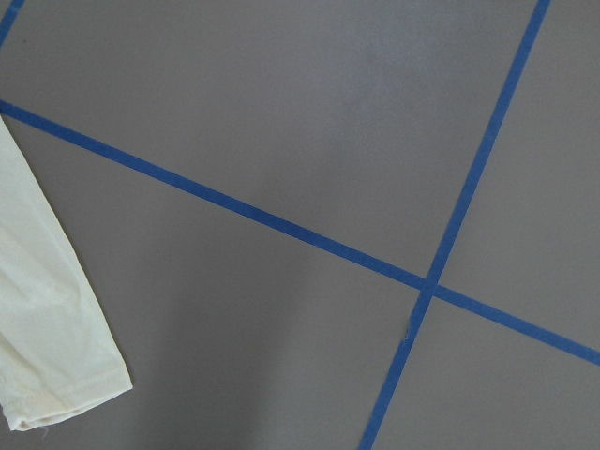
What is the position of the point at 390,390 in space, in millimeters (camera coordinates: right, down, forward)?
(68, 128, 333)

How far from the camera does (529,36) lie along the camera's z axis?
35.7 centimetres

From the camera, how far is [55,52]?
0.351 meters

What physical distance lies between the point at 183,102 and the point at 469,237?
0.252 metres

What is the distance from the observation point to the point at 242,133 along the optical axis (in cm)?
34.7

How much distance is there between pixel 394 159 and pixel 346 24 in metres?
0.119

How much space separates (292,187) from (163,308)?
5.45 inches

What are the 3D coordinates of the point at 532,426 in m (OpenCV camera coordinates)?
(0.177, 0.156, 0.332)

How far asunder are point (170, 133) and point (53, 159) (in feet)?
0.309

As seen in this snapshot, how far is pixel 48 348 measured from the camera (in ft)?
1.083

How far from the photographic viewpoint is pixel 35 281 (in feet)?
1.096

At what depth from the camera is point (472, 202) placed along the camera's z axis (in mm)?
345

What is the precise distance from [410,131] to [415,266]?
0.108 m

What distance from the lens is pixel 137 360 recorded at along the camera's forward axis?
13.10 inches

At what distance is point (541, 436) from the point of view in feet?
1.086

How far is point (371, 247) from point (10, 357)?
0.948 feet

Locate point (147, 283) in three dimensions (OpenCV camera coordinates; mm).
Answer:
(-119, 47, 337)

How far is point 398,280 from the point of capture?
0.339 m
